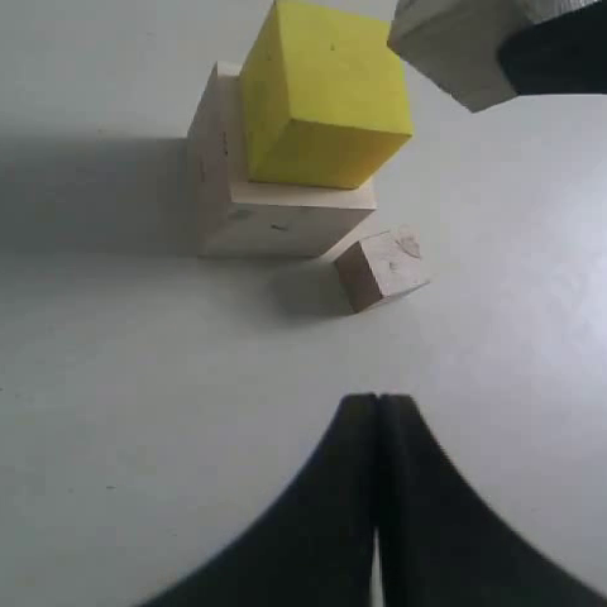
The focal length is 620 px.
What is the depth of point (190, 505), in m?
0.325
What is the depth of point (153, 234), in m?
0.360
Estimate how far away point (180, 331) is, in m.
0.350
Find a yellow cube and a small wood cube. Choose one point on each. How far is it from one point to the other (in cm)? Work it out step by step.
Yellow cube: pixel (321, 79), depth ≈ 27.3 cm
Small wood cube: pixel (381, 268), depth ≈ 37.7 cm
Offset in the image plane ≈ 8.6 cm
Depth offset = 37.7 − 27.3 = 10.4 cm
Distance = √(offset in the image plane² + depth offset²) = √(8.6² + 10.4²) = 13.5 cm
